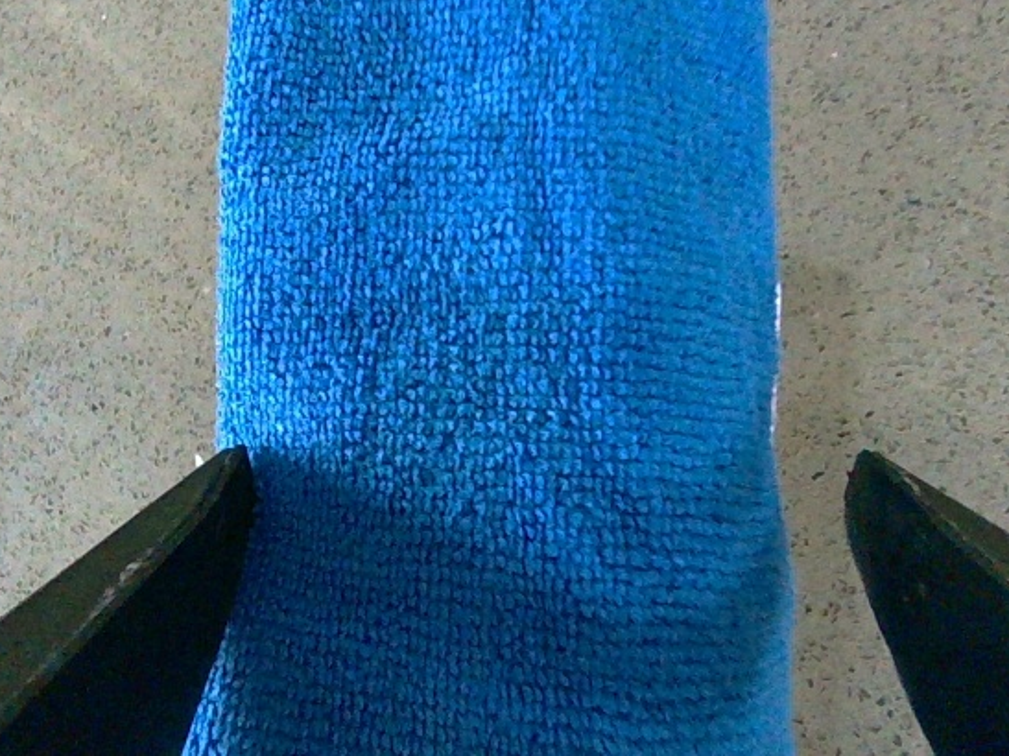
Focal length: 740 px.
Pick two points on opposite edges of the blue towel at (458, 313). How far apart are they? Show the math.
Physical size ≈ 8.1 cm
Edges: (218, 313), (779, 313)
Size in pixels = 779 - 218 = 561 px
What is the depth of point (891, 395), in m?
0.220
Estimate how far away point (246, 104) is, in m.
0.104
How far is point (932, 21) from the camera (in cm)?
24.9
